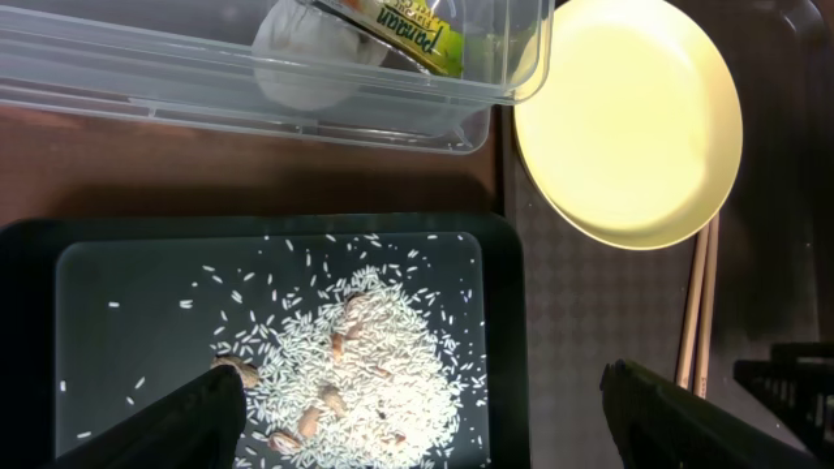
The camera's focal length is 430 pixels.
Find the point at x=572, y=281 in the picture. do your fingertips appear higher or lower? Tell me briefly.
The fingertips are lower in the picture.
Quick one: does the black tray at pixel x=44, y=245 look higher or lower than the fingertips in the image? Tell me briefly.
In the image, the black tray at pixel x=44, y=245 appears higher than the fingertips.
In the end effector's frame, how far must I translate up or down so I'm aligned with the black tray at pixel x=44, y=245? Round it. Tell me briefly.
Shift 0.03 meters down.
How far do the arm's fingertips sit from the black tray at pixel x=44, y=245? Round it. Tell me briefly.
Estimated at 0.23 meters.
